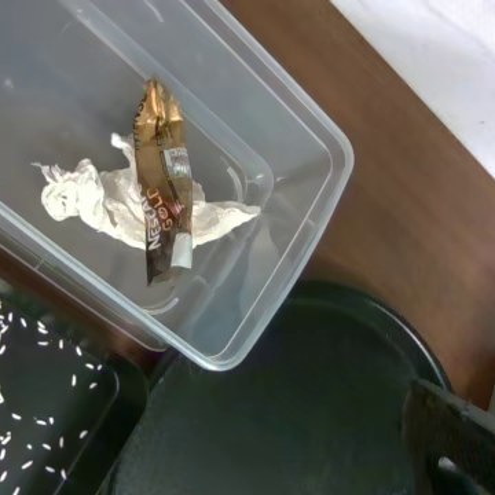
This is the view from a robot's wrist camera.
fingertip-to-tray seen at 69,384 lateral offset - 8.3 cm left.
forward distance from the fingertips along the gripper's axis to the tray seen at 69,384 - 16.6 cm.
